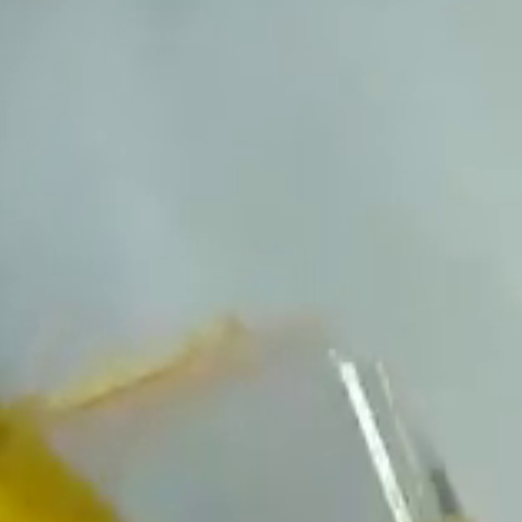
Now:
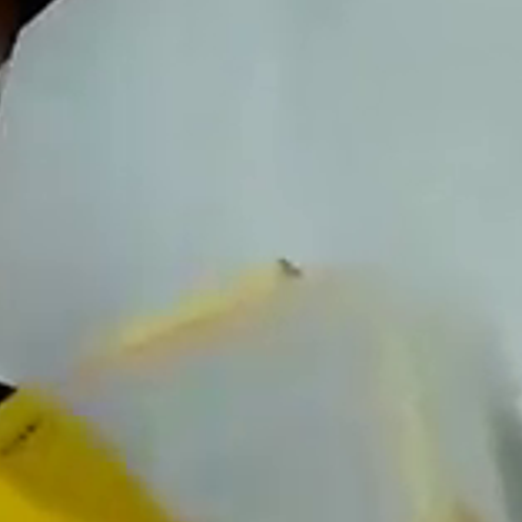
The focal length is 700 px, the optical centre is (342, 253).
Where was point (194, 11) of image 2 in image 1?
[57, 66]
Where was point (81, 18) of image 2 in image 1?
out of view
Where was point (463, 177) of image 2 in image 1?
[352, 235]
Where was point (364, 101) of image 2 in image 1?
[245, 161]
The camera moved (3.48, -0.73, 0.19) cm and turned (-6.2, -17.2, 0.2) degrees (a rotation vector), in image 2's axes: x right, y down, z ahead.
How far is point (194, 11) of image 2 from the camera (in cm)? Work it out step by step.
In image 1: (57, 66)
Lens distortion: too large to triangulate
Depth by eye ≈ 36.5 cm
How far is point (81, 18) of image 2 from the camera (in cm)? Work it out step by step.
In image 1: out of view, so can't triangulate
Depth by eye ≈ 44.7 cm
